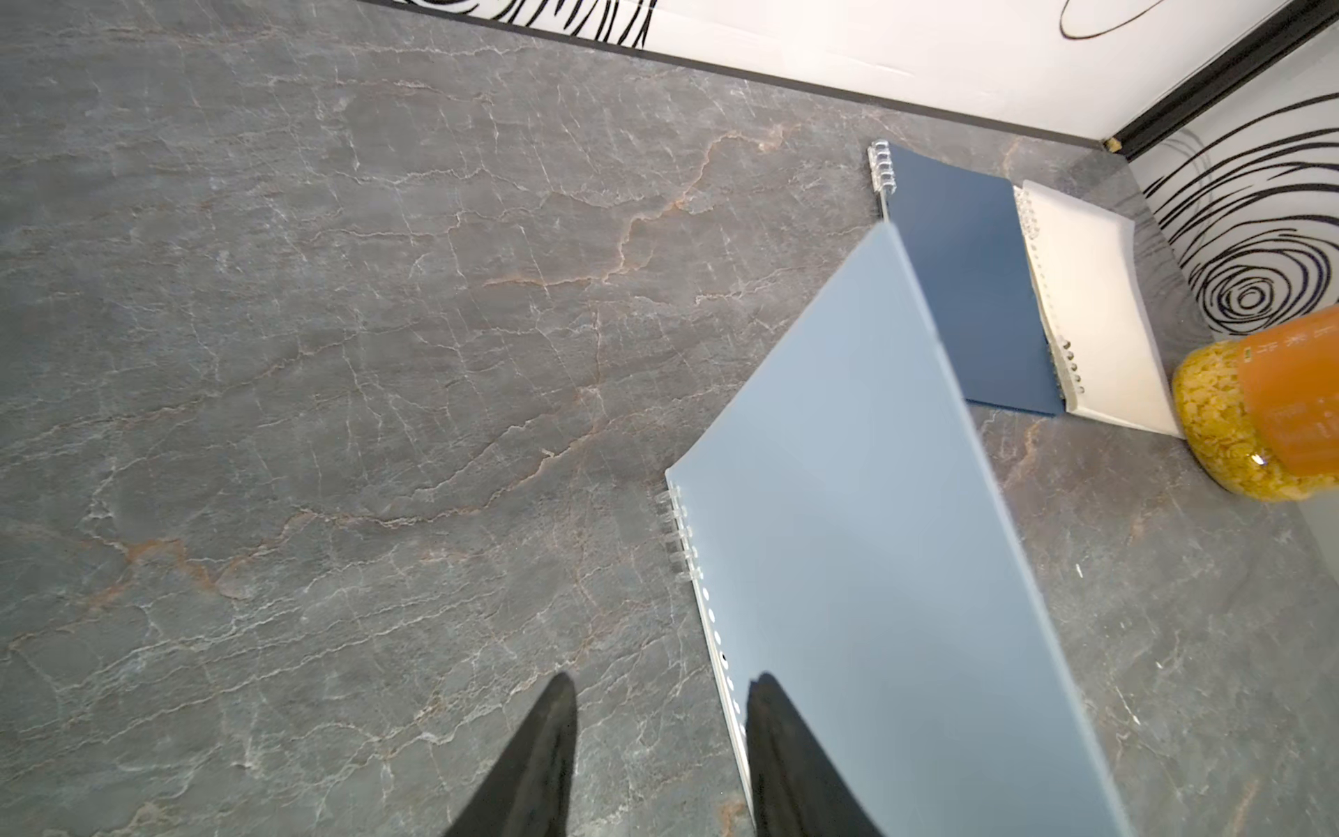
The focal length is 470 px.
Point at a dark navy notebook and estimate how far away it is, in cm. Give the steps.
Pixel: (950, 207)
Edges: (941, 162), (999, 406)
Apparent size = √((999 - 941)² + (406 - 162)²) = 251 px
True size ≈ 21.0 cm
Distance from the camera = focal length · true size / apparent size = 470 · 21.0 / 251 = 39.3 cm
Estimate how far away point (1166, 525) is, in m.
0.37
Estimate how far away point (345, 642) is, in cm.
18.6
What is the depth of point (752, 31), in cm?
37.7
